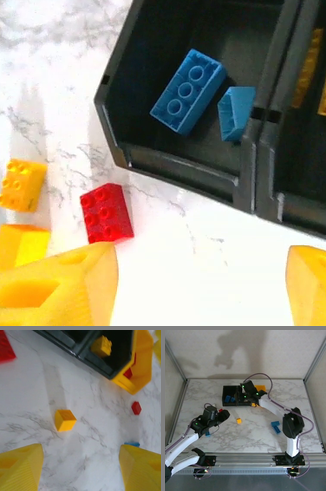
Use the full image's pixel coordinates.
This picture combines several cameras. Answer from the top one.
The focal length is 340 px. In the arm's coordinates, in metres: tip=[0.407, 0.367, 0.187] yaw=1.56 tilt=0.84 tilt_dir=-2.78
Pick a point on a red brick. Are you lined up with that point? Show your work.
Red brick: pixel (107, 211)
Going straight down, the gripper lands at: (291, 254)
Error right in the picture ≈ -0.142 m
Error up in the picture ≈ 0.031 m
Picture right, in the arm's axes = (cos(yaw), sin(yaw)) = (cos(1.56), sin(1.56)) = (0.011, 1.000)
Picture up, in the arm's axes = (-sin(yaw), cos(yaw)) = (-1.000, 0.011)
Move = error right × picture right + error up × picture up = -0.142 × (0.011, 1.000) + 0.031 × (-1.000, 0.011) = (-0.033, -0.142) m
New position = tip + move = (0.407, 0.367) + (-0.033, -0.142) = (0.374, 0.225) m
Length of the move = √((-0.033)² + (-0.142)²) = 0.146 m
Lined up (within 0.02 m)? 0.146 ≥ 0.02, so no
